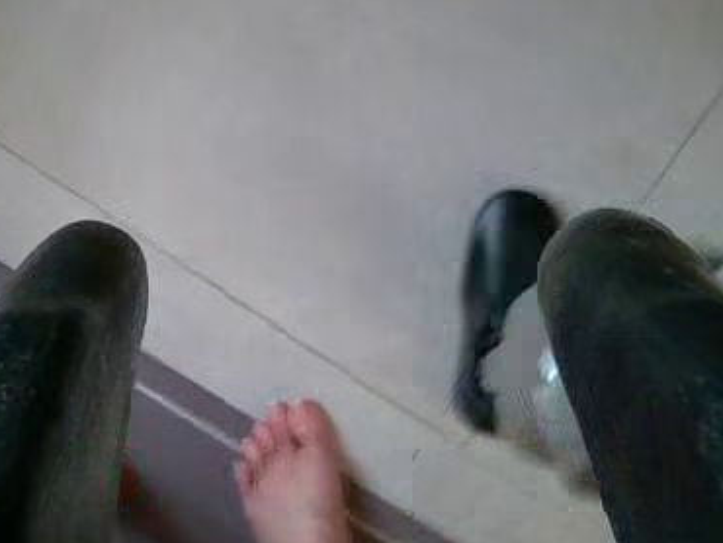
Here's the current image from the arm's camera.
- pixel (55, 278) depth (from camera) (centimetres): 7.9
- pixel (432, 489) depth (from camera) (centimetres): 67.8
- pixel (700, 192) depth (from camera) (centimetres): 63.6
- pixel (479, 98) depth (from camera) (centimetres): 62.6
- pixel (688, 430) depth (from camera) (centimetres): 6.9
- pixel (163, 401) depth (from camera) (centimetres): 64.8
